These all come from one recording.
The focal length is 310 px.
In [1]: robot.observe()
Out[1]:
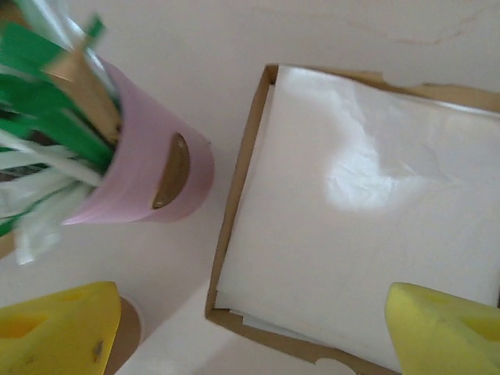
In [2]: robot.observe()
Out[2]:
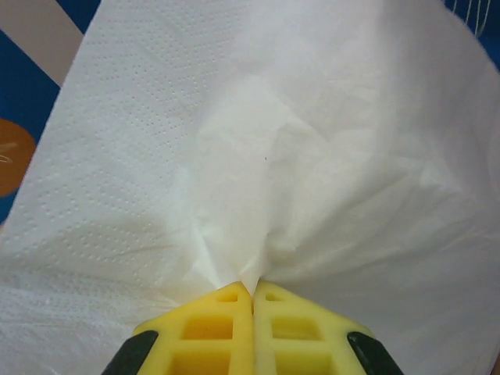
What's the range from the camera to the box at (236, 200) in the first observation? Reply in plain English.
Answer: 258 millimetres.
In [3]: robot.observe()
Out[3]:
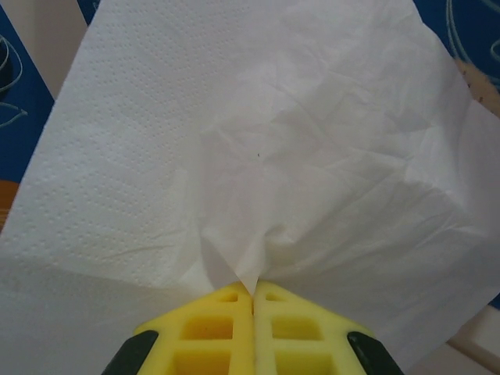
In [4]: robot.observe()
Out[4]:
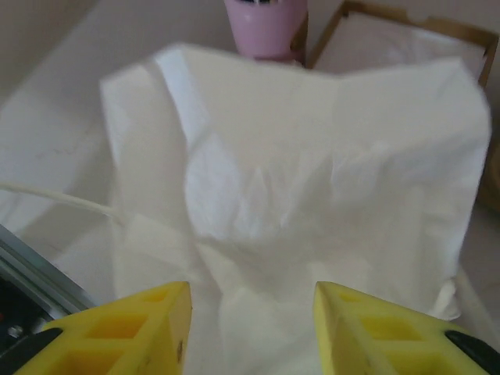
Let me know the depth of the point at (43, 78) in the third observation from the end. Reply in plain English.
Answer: 592 millimetres.
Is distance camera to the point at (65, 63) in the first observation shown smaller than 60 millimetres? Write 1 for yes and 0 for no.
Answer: 0
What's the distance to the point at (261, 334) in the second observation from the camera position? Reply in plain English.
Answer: I'd estimate 63 millimetres.
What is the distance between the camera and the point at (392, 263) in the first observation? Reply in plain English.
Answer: The point at (392, 263) in the first observation sits about 240 millimetres away.
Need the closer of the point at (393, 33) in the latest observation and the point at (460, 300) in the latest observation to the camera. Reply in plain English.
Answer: The point at (460, 300) in the latest observation is closer to the camera.
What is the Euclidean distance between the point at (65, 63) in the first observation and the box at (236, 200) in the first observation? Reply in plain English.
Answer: I'd say 177 millimetres.
